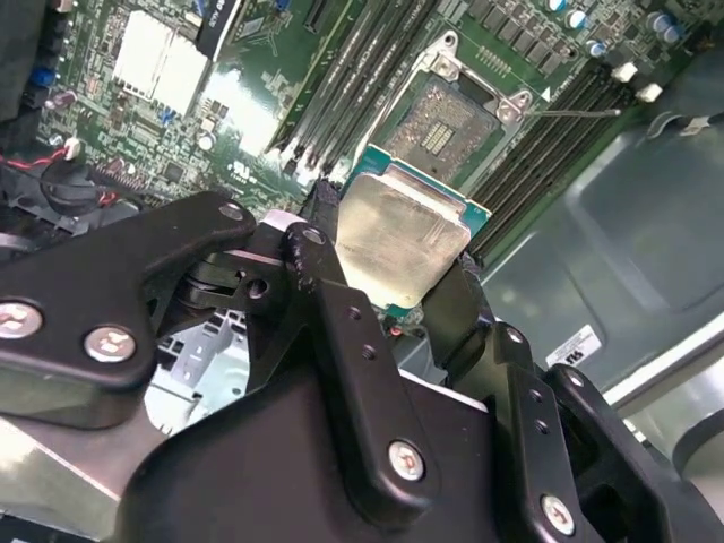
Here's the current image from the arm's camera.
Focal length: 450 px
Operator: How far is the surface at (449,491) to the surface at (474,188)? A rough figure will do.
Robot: about 25 centimeters
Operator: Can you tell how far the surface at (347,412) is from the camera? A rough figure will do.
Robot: about 7 centimeters
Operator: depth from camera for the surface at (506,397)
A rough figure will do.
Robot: about 9 centimeters
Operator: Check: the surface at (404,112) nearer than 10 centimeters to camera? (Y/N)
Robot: N
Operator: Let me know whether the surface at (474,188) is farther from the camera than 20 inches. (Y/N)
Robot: N
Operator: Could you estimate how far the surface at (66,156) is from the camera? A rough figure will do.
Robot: about 29 centimeters
